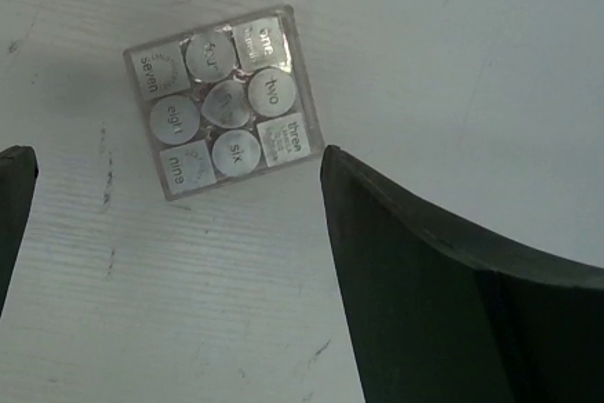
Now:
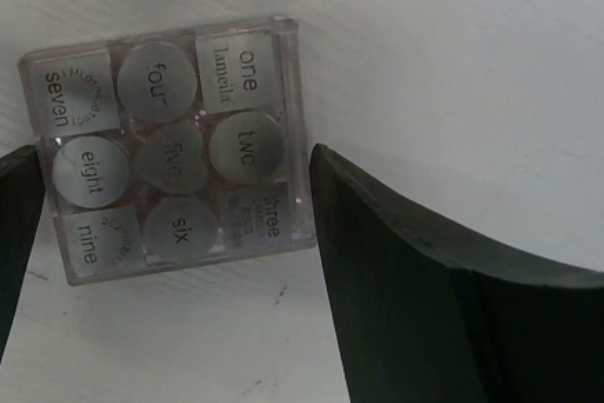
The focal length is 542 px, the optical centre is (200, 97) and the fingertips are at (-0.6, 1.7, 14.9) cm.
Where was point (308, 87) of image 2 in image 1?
[306, 52]
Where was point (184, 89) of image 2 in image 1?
[227, 58]
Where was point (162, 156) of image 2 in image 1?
[218, 103]
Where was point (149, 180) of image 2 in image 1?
[212, 120]
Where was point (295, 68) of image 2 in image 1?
[296, 38]
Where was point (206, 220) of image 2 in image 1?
[252, 144]
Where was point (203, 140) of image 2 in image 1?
[243, 89]
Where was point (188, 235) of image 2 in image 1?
[241, 156]
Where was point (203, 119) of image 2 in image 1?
[242, 76]
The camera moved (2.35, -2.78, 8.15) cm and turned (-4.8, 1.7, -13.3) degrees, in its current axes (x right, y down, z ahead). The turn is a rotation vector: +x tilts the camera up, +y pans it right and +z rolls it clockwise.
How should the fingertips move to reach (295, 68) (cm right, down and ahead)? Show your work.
Same point in image 1: (296, 38)
Lens distortion: small
Corrected for the turn = (296, 38) rotated by (4.8, -1.7, 13.3) degrees = (297, 14)
Parallax in y = 14 - 68 = -54 px
Pixels from centre = 14 - 97 = -83 px
Depth = (focal length * move down - pixels from centre * move ahead) / parallax = (542 * (-2.78) - (-83) * 8.15) / (-54) = (-1506.76 - (-676.45)) / (-54) = -830.31 / (-54) = 15.4 cm
Right of the camera = (x - centre x) * depth / focal length = (295 - 200) * 15.4 / 542 = 2.7 cm
Down from the camera = (y - centre y) * depth / focal length = (68 - 97) * 15.4 / 542 = -0.8 cm
Offset = (right, down, depth) - fingertips = (2.7, -0.8, 15.4) - (-0.6, 1.7, 14.9) = (3.3, -2.5, 0.5) cm
Between the fingers? no
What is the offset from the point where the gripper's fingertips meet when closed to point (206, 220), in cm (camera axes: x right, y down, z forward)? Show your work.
Same point in image 1: (252, 144)
Lens distortion: small
Corrected for the turn = (252, 144) rotated by (4.8, -1.7, 13.3) degrees = (229, 108)
Parallax in y = 108 - 220 = -112 px
Pixels from centre = 108 - 97 = 11 px
Depth = (focal length * move down - pixels from centre * move ahead) / parallax = (542 * (-2.78) - 11 * 8.15) / (-112) = (-1506.76 - 89.65) / (-112) = -1596.41 / (-112) = 14.3 cm
Right of the camera = (x - centre x) * depth / focal length = (206 - 200) * 14.3 / 542 = 0.2 cm
Down from the camera = (y - centre y) * depth / focal length = (220 - 97) * 14.3 / 542 = 3.2 cm
Offset = (right, down, depth) - fingertips = (0.2, 3.2, 14.3) - (-0.6, 1.7, 14.9) = (0.8, 1.5, -0.6) cm
Between the fingers? yes
